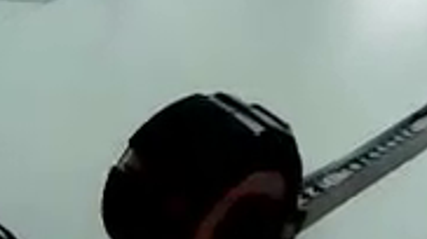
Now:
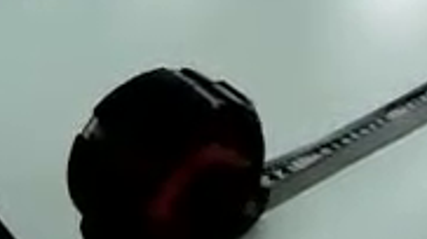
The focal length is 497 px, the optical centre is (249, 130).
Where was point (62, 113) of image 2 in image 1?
[82, 135]
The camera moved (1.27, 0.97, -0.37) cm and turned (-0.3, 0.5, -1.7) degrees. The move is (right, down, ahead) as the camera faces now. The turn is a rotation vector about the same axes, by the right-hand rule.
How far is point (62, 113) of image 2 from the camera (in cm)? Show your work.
In image 1: (82, 135)
Lens distortion: too large to triangulate
Depth by eye ~ 31.0 cm
